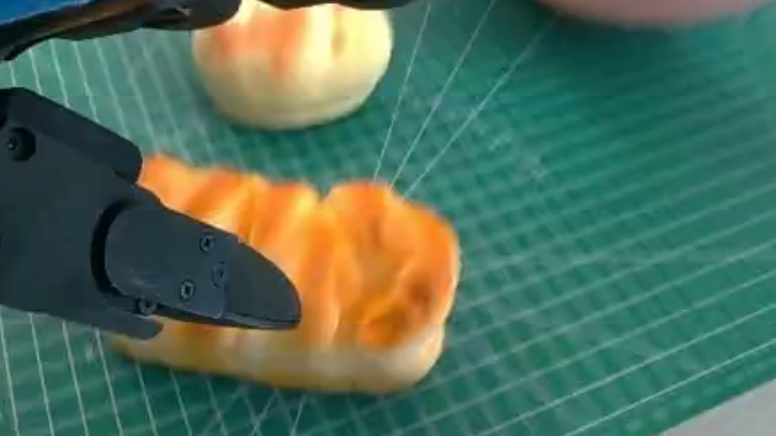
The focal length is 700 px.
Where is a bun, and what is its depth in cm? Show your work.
Location: (292, 61)
Opposite edges: (192, 56), (384, 75)
Size in the image = √((384 − 192)² + (75 − 56)²) = 193 px
Physical size ≈ 7.5 cm
Depth = focal length × physical size ÷ size in the image = 700 × 7.5 ÷ 193 = 27.2 cm
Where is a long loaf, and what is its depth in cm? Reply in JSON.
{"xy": [314, 278], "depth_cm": 19.1}
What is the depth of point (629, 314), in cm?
23.3
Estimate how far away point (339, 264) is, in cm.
19.3
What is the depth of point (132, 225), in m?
0.099
